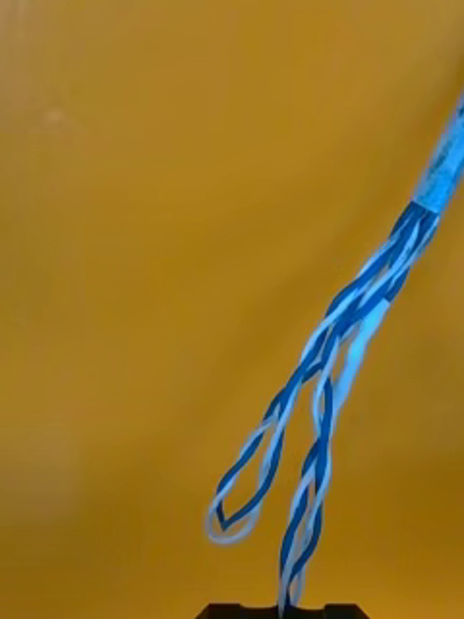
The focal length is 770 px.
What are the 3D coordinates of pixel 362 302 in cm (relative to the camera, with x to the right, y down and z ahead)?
(2.3, -0.1, 13.3)

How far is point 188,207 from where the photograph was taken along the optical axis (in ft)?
0.417

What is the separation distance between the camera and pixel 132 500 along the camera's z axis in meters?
0.154

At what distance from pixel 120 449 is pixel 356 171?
0.069 metres

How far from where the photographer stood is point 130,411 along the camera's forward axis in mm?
145

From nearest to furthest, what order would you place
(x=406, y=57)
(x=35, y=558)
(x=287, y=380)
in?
(x=406, y=57), (x=287, y=380), (x=35, y=558)

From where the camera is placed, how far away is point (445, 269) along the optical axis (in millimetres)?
130

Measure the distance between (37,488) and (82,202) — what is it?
0.060 metres

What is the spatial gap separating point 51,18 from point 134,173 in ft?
0.088

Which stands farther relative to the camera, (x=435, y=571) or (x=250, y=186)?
(x=435, y=571)

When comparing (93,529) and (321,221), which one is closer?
(321,221)

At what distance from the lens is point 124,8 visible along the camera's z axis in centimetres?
11.4

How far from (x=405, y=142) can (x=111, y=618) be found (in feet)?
0.383

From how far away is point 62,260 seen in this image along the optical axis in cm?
13.3

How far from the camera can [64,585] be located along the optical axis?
0.540ft

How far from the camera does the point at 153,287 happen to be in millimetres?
134

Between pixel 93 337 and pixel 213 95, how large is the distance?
4.8 centimetres

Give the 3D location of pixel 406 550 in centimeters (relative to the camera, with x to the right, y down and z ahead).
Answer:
(3.6, 4.9, 15.6)

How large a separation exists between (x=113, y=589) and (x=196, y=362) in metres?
0.057

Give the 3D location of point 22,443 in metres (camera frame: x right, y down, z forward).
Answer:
(-0.040, 0.025, 0.149)

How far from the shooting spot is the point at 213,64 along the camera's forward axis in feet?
0.383

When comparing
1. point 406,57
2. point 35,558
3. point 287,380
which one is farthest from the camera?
point 35,558

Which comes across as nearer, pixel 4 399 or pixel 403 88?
pixel 403 88
